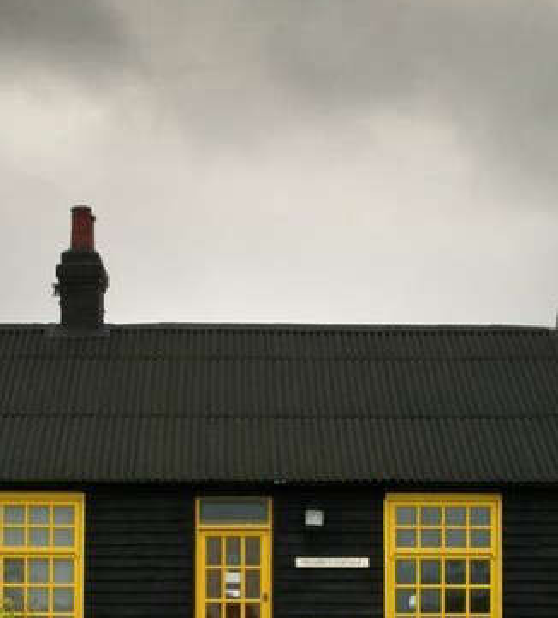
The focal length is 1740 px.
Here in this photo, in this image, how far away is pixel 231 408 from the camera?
22.1m

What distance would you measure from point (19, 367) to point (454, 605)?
644cm

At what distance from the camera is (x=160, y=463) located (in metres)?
21.0

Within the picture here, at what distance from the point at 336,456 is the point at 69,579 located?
351 cm

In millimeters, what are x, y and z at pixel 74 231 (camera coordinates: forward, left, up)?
(23676, 2790, 1045)

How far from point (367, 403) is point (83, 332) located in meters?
4.11

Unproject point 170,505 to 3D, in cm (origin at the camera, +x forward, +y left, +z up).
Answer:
(2089, 130, -234)

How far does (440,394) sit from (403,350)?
1292 mm

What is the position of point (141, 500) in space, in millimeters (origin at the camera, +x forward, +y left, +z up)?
(20912, 1646, -2287)

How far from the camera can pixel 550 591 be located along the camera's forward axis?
21.0 meters

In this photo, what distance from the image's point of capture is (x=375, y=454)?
69.8 ft

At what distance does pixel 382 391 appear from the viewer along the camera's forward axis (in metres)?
22.6

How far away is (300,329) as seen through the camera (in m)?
24.1

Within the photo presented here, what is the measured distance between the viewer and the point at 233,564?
68.6 feet

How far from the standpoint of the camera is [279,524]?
20.9 m

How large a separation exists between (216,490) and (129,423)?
1.59 m

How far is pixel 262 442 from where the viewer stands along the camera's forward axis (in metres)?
21.4

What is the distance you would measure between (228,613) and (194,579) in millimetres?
571
